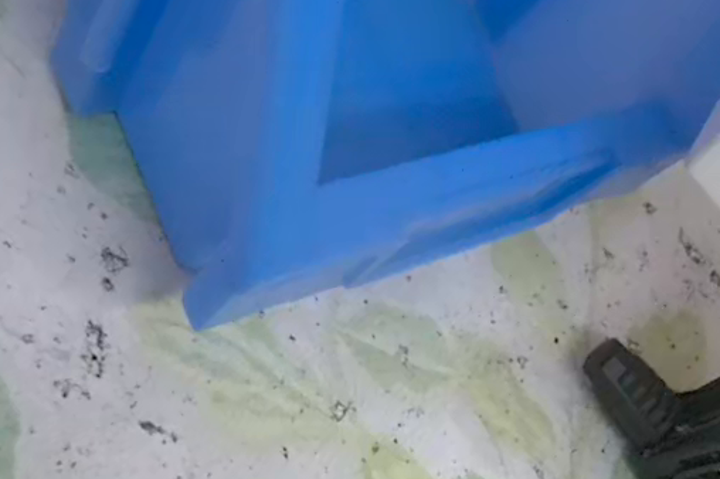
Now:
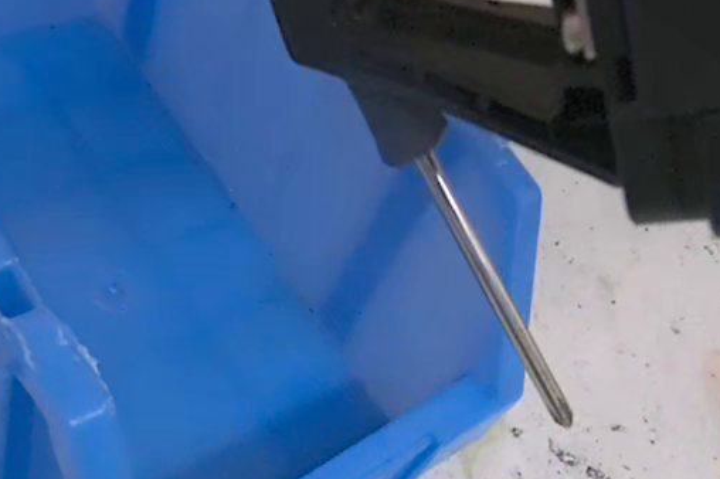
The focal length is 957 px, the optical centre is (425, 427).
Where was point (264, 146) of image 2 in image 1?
out of view
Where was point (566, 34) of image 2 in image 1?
moved
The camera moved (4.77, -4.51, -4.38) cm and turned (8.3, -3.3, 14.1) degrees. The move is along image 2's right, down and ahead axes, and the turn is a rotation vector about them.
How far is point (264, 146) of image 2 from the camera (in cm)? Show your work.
Same point in image 1: out of view, so can't triangulate
Depth by eye ≈ 34.9 cm
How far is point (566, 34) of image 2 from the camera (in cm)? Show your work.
Same point in image 1: it moved, so can't triangulate
Depth by eye ≈ 16.0 cm
